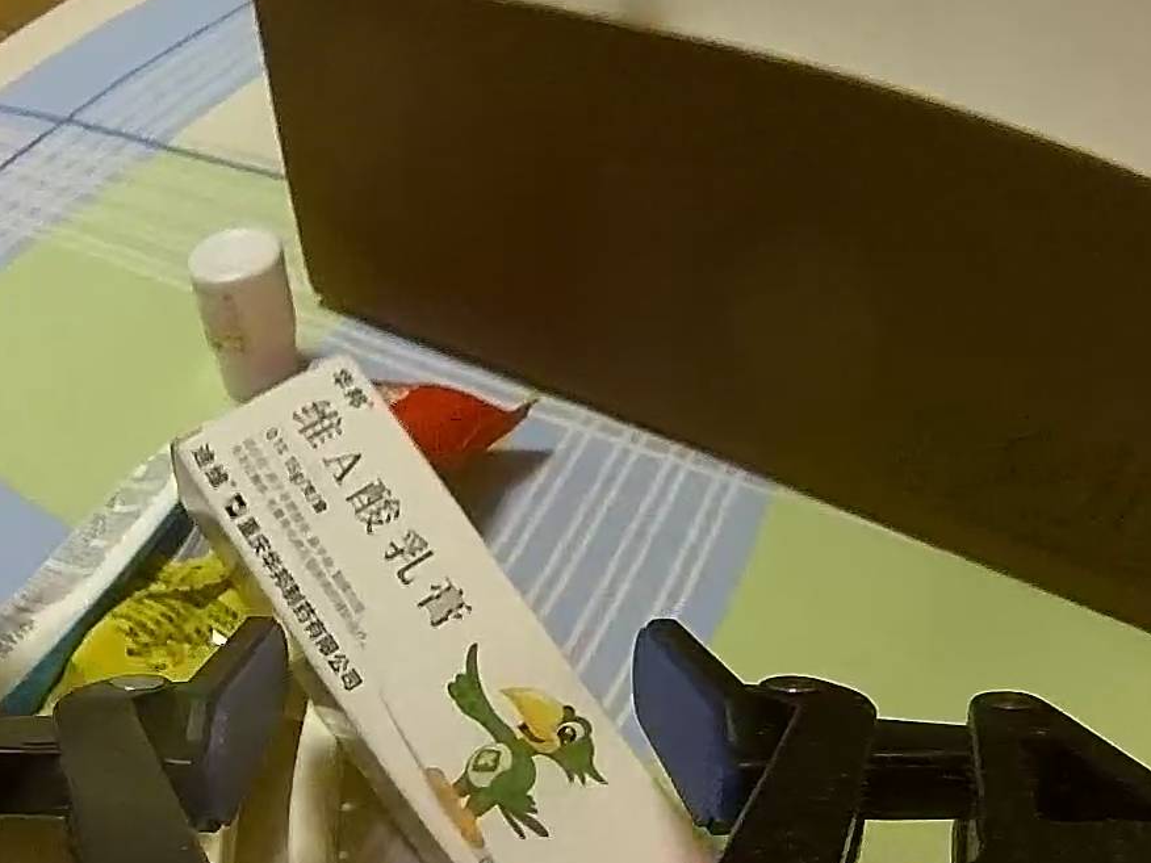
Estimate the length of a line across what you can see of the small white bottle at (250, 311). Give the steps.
Physical size ≈ 2.7 cm
Endpoints: (201, 323), (292, 301)
Apparent size = √((292 − 201)² + (323 − 301)²) = 94 px
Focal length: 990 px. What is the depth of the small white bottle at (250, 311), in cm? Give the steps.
Depth = focal length × physical size / apparent size = 990 × 2.7 / 94 = 28.4 cm
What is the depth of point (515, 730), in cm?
16.4
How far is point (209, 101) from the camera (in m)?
0.439
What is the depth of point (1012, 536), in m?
0.220
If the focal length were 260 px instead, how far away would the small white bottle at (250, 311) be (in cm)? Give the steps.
Depth = focal length × physical size / apparent size = 260 × 2.7 / 94 = 7.5 cm
